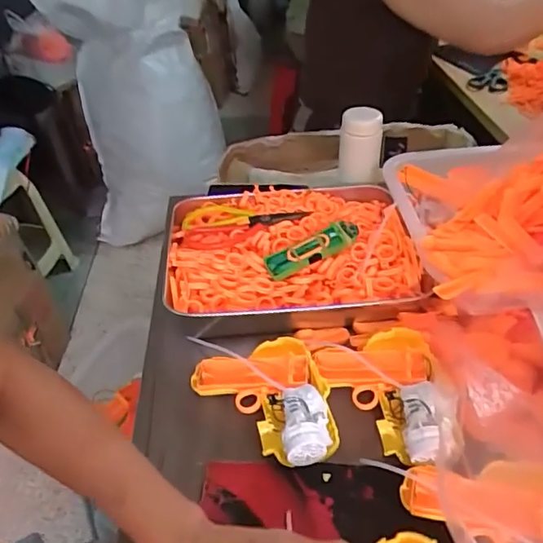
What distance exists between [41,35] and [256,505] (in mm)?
2315

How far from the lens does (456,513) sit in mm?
399

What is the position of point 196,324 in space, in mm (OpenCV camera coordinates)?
(-85, 60, 572)

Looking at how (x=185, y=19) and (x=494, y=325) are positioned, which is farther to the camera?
(x=185, y=19)

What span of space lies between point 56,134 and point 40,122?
0.11 meters

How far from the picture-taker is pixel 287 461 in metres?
0.45

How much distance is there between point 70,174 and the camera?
6.906 feet

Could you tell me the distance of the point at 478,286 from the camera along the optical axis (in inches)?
19.30

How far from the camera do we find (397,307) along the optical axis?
0.56 meters

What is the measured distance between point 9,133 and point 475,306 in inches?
61.32

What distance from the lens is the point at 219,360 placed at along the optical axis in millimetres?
523

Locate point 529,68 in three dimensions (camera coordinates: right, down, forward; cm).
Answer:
(62.8, -49.3, 124.0)

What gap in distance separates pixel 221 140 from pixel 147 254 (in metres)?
0.55

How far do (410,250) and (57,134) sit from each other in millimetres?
1815

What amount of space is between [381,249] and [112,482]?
0.40 meters

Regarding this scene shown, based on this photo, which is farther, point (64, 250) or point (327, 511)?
point (64, 250)

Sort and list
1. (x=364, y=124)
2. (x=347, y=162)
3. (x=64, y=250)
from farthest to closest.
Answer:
1. (x=64, y=250)
2. (x=347, y=162)
3. (x=364, y=124)

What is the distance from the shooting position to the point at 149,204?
202.3cm

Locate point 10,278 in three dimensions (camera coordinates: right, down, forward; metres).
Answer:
(-0.726, 0.019, 1.416)

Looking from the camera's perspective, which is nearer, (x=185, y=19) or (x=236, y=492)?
(x=236, y=492)

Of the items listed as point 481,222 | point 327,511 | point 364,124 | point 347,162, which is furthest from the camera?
point 347,162

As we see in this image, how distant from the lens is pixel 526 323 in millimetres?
498

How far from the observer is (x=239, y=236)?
655 millimetres
